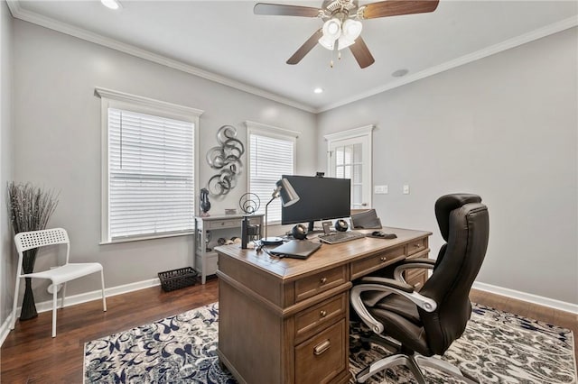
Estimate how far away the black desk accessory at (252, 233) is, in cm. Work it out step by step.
Edge pixels: (249, 215), (247, 248)
Actual size ≈ 22.2 cm
Size in pixels = √((249 − 247)² + (248 − 215)²) = 33 px
Focal length ≈ 240 px
Depth = focal length × actual size ÷ size in pixels = 240 × 22.2 ÷ 33 = 161.5 cm
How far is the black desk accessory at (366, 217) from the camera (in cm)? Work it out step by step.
Edge pixels: (350, 219), (380, 219)
Actual size ≈ 27.9 cm
Size in pixels = 380 − 350 = 30 px
Depth = focal length × actual size ÷ size in pixels = 240 × 27.9 ÷ 30 = 223.2 cm
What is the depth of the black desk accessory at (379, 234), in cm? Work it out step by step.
Edge pixels: (366, 234), (396, 237)
Actual size ≈ 24.6 cm
Size in pixels = √((396 − 366)² + (237 − 234)²) = 30 px
Depth = focal length × actual size ÷ size in pixels = 240 × 24.6 ÷ 30 = 196.8 cm
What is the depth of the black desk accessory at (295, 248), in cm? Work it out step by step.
Edge pixels: (270, 249), (317, 250)
Actual size ≈ 28.9 cm
Size in pixels = √((317 − 270)² + (250 − 249)²) = 47 px
Depth = focal length × actual size ÷ size in pixels = 240 × 28.9 ÷ 47 = 147.6 cm
